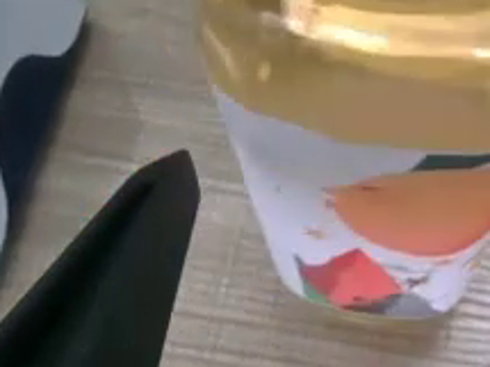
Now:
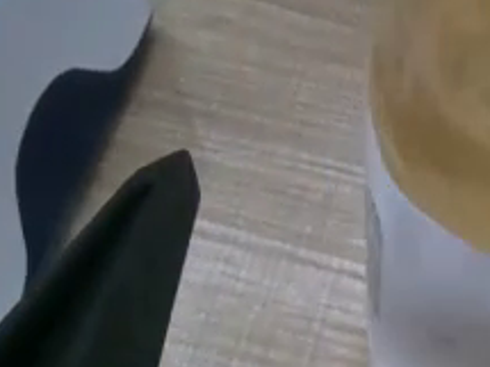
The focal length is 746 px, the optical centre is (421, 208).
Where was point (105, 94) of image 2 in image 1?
[56, 75]
